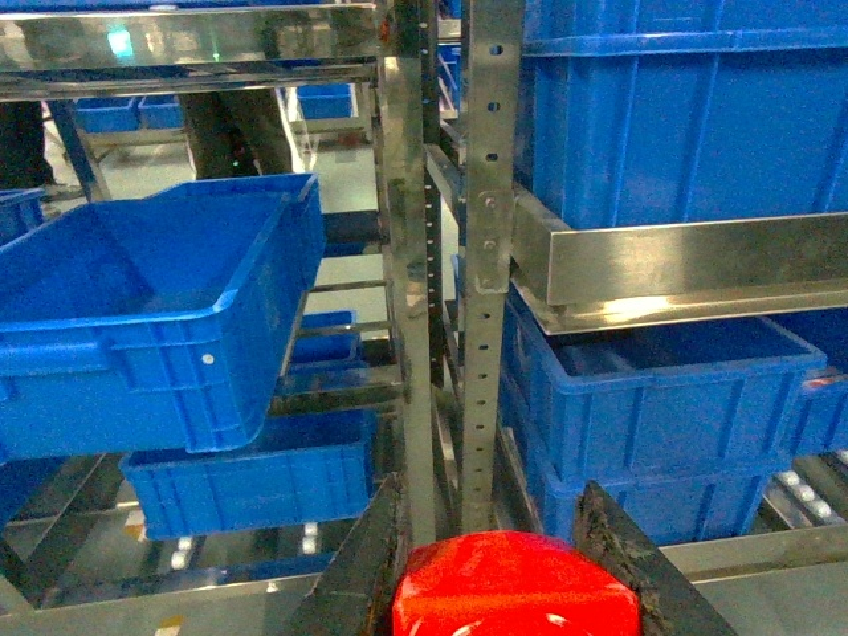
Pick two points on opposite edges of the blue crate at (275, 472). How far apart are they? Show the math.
Physical span ≈ 40.3 cm
Edge pixels: (135, 488), (369, 462)
Apparent span = sqrt((369 - 135)^2 + (488 - 462)^2) = 235 px
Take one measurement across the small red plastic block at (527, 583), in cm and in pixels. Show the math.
Physical span ≈ 3.0 cm
Edge pixels: (400, 583), (620, 583)
Apparent span = 620 - 400 = 220 px
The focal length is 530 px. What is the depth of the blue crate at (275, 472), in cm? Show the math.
Depth = focal length * physical span / apparent span = 530 * 40.3 / 235 = 90.9 cm
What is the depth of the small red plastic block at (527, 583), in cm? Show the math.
Depth = focal length * physical span / apparent span = 530 * 3.0 / 220 = 7.2 cm
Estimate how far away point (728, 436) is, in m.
0.733
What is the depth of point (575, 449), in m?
0.716
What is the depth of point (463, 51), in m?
0.516
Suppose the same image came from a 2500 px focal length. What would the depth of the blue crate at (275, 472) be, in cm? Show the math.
Depth = focal length * physical span / apparent span = 2500 * 40.3 / 235 = 428.7 cm
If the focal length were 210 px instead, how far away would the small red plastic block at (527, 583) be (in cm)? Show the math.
Depth = focal length * physical span / apparent span = 210 * 3.0 / 220 = 2.9 cm
